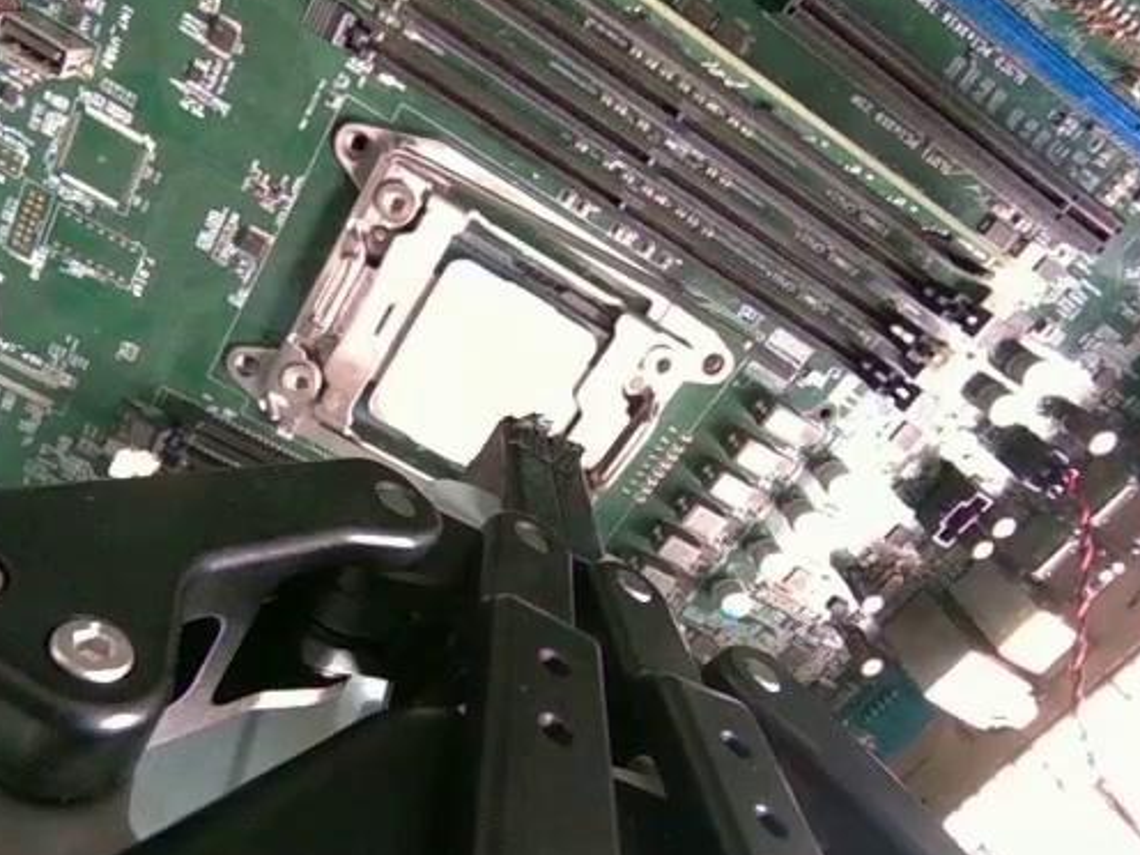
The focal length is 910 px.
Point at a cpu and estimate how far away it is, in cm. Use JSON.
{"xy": [474, 355], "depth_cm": 20.4}
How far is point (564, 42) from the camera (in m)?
0.178
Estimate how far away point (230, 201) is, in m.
0.196
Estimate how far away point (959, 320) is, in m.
0.194
